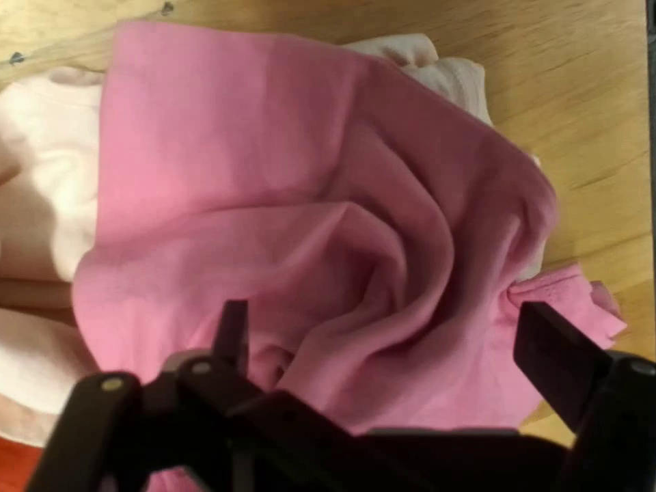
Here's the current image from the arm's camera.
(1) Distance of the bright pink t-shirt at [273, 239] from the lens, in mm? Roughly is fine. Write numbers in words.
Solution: two hundred fourteen millimetres
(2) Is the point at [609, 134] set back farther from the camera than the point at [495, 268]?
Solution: yes
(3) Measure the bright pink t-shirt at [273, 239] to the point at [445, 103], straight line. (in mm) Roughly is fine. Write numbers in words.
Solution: ninety-three millimetres
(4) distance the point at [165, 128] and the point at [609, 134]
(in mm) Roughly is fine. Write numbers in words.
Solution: two hundred thirty-nine millimetres
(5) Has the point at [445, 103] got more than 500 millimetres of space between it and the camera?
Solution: no
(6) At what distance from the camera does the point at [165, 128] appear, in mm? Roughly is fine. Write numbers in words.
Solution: two hundred twenty millimetres
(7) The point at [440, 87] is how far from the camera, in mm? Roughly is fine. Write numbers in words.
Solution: two hundred thirty-nine millimetres
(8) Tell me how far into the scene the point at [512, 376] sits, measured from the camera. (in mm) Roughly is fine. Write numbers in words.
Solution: two hundred thirty-seven millimetres
